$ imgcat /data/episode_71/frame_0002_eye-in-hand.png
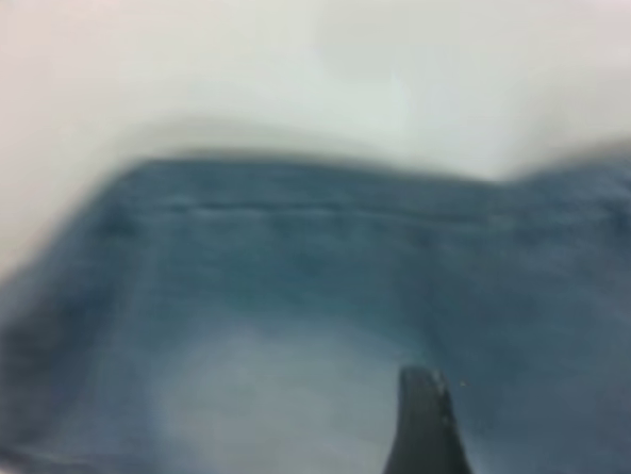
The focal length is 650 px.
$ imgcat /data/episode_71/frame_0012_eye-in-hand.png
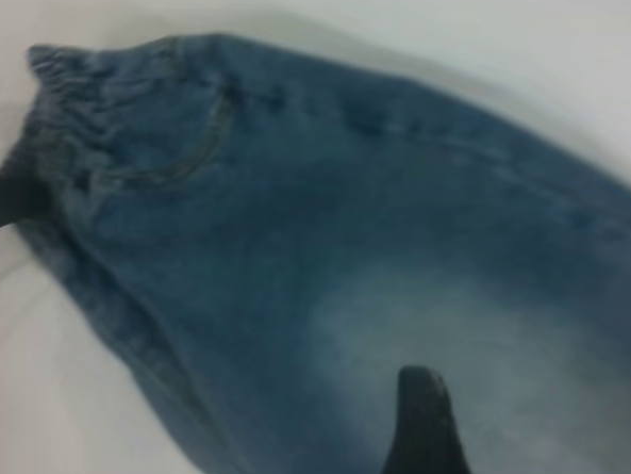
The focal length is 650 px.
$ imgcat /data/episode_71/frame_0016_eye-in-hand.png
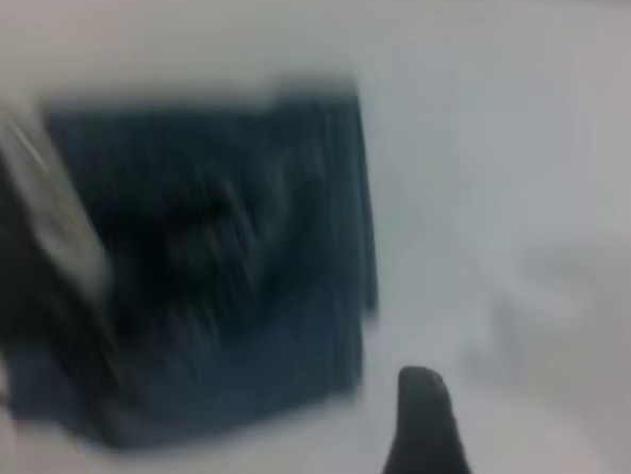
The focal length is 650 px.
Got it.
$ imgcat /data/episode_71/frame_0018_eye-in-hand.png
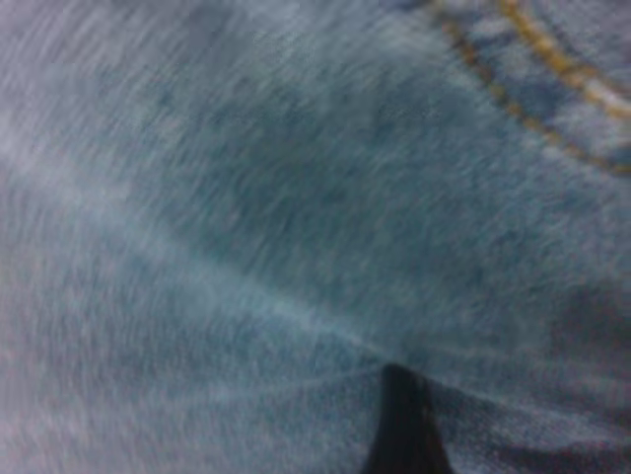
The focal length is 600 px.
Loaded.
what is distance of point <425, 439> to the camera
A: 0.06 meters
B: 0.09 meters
B
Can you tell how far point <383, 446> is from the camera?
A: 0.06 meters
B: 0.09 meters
B
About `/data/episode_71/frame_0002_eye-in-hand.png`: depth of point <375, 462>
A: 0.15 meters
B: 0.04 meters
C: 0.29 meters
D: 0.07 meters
C
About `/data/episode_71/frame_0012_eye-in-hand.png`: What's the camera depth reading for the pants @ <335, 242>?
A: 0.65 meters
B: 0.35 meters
B
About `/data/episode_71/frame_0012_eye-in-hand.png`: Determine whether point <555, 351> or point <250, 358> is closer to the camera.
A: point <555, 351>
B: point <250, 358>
A
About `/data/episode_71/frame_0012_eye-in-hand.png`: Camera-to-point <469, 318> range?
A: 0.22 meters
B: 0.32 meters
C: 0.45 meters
B
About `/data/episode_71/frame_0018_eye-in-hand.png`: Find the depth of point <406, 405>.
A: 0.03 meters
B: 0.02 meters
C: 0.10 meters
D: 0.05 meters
C
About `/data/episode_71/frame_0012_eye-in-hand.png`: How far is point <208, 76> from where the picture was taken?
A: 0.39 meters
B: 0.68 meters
A
